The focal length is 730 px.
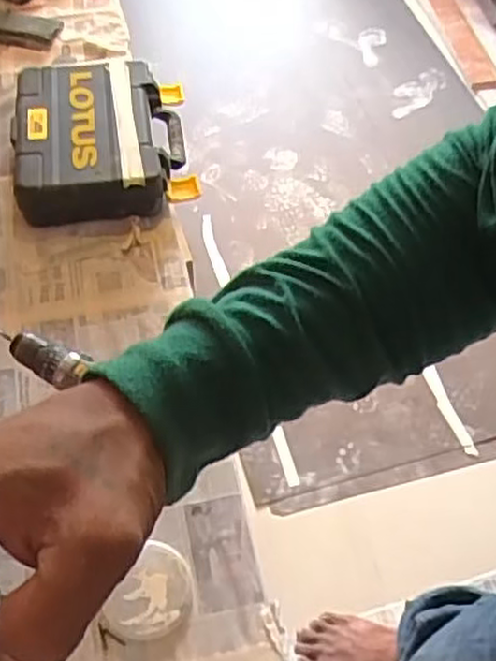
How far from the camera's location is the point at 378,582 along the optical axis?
182.3 cm

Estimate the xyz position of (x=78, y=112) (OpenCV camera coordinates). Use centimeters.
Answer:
(-30.1, -38.5, 126.0)

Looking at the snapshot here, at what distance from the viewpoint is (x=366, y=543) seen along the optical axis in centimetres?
181.6

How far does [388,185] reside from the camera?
0.354 meters

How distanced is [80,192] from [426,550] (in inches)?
48.82

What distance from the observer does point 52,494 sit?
0.248 meters

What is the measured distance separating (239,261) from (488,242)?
196.0 centimetres

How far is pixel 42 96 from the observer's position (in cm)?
127.5

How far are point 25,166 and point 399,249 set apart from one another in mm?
985

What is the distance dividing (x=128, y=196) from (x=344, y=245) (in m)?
0.941

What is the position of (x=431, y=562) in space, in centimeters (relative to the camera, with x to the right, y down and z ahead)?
(45.6, 57.4, 184.1)

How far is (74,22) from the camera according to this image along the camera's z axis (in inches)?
61.26

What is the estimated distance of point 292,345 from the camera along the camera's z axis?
0.311 meters

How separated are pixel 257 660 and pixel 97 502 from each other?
0.763 meters

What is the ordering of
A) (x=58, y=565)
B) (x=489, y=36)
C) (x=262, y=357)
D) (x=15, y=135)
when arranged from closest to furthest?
(x=58, y=565)
(x=262, y=357)
(x=15, y=135)
(x=489, y=36)

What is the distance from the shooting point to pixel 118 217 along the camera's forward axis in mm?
1253

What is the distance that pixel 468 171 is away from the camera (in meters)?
0.345

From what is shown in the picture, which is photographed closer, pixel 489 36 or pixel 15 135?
pixel 15 135

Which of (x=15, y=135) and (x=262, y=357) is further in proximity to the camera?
(x=15, y=135)

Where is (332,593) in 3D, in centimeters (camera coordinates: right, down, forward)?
(20.5, 63.5, 179.4)

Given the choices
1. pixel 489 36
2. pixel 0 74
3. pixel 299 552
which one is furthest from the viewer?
pixel 489 36

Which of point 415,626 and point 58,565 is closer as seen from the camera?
point 58,565

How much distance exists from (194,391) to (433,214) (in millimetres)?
143
